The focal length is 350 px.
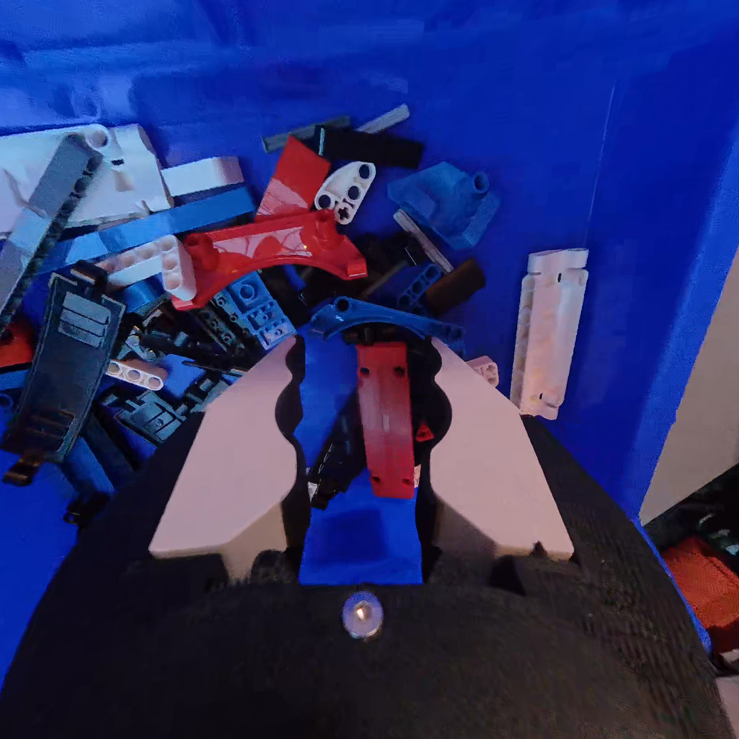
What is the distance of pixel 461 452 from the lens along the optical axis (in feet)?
0.268

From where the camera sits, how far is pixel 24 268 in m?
0.114

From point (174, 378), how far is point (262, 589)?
132 mm

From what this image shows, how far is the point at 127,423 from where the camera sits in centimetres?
16.0

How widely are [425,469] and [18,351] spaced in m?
0.158

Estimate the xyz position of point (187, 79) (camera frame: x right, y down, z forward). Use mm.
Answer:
(-46, -73, 89)

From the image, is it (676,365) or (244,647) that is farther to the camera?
(676,365)

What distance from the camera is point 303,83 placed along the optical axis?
0.101 metres

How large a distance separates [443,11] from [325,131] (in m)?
0.055

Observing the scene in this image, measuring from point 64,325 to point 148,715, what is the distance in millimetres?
137

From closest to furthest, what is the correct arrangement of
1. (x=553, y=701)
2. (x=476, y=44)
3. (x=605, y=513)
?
(x=553, y=701)
(x=605, y=513)
(x=476, y=44)

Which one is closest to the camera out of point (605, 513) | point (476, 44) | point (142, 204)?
point (605, 513)

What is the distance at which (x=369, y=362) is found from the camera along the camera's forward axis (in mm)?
146

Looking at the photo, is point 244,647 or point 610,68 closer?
point 244,647

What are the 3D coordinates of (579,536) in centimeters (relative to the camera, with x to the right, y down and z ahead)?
(3.8, 3.1, 6.5)

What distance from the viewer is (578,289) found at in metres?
0.160

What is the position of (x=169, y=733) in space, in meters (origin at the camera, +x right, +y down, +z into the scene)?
(-0.023, 0.041, 0.039)

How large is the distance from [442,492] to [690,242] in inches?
4.92

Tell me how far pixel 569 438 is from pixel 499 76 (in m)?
0.171

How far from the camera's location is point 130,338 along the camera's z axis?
0.140 meters

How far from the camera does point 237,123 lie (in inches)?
4.72

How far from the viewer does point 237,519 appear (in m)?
0.066

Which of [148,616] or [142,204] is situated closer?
[148,616]
